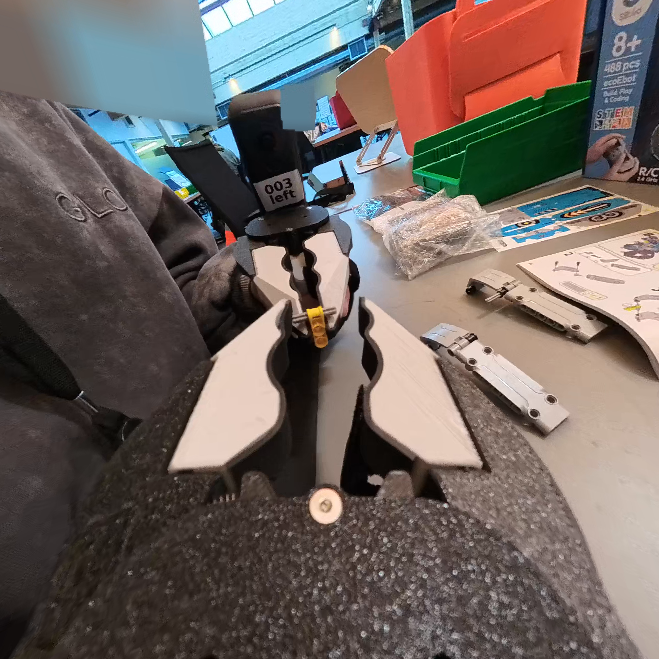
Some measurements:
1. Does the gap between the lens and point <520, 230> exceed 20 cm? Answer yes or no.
Yes
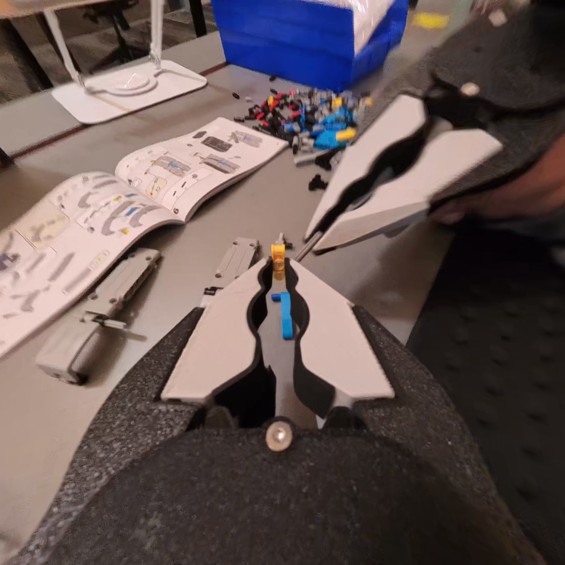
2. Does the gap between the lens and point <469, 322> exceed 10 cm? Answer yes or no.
Yes
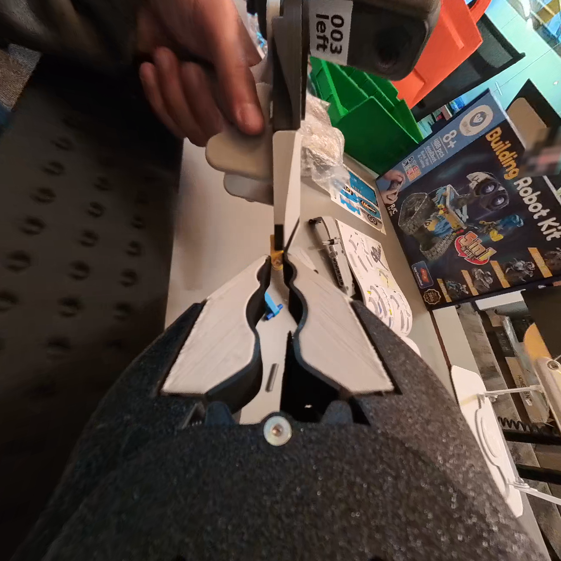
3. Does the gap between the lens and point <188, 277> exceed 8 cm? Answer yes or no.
Yes
